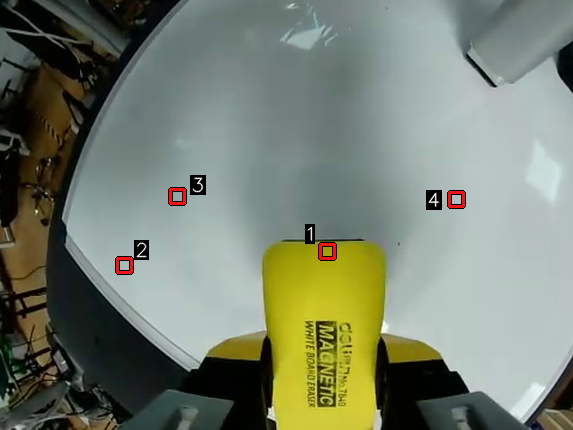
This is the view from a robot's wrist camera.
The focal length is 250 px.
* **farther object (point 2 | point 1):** Point 2
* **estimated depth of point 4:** 5.6 in
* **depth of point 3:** 7.0 in
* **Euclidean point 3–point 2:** 3.4 in
